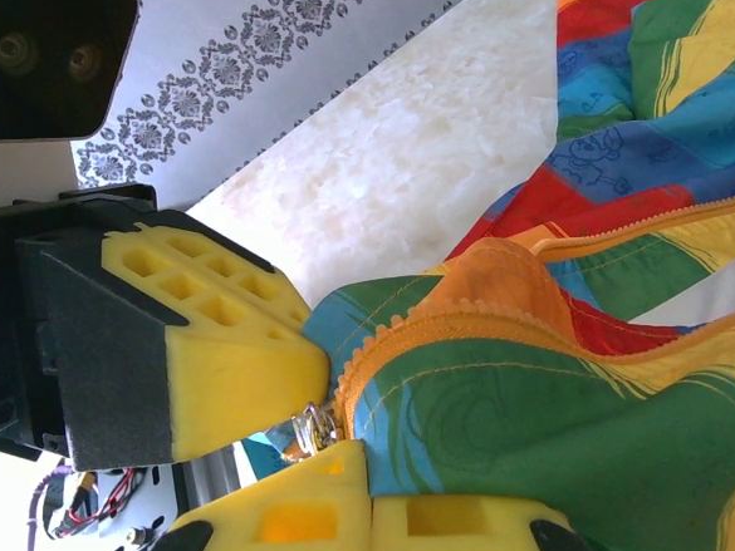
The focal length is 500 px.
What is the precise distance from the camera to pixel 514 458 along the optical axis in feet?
0.229

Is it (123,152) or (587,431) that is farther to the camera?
(123,152)

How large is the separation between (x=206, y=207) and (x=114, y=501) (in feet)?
1.008

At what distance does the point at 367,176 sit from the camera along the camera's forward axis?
437mm

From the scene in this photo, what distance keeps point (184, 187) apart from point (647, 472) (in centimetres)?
61.9

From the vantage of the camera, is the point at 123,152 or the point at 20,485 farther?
the point at 123,152

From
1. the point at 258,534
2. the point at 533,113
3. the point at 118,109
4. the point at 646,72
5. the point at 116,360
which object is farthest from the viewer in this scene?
the point at 118,109

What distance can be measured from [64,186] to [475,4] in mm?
497

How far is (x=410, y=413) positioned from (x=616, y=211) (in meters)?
0.212

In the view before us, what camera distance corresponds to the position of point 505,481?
0.223 ft

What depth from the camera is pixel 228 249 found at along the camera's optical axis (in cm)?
14.9

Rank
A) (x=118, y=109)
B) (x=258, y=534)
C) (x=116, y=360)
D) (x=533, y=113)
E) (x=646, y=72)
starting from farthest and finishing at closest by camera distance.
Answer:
(x=118, y=109) → (x=533, y=113) → (x=646, y=72) → (x=116, y=360) → (x=258, y=534)

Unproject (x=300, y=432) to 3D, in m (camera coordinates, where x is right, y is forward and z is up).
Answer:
(-0.016, 0.120, -0.038)

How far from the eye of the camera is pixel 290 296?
0.459 ft

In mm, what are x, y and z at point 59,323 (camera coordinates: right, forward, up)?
(-70, 112, -11)

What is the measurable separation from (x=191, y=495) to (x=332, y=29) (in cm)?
51.0

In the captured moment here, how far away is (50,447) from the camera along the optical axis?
131 millimetres

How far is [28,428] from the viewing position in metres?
0.129

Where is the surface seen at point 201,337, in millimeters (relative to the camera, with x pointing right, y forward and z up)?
(-36, 106, -13)

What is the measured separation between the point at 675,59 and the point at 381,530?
0.345m

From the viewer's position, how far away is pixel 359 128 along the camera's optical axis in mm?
488

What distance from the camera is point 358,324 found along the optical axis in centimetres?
11.9

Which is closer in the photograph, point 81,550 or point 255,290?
point 255,290
